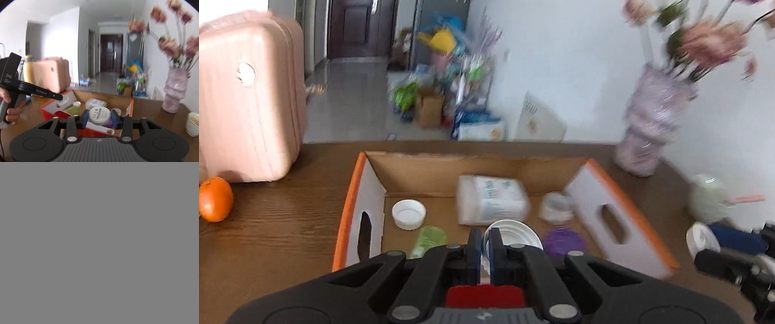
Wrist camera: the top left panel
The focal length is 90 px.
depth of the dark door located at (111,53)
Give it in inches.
175.4 in
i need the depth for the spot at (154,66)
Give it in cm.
142.3 cm
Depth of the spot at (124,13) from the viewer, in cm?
247.3 cm
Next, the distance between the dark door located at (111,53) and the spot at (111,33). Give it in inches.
41.8 in
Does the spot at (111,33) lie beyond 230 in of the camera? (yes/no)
No
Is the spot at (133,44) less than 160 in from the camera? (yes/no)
Yes
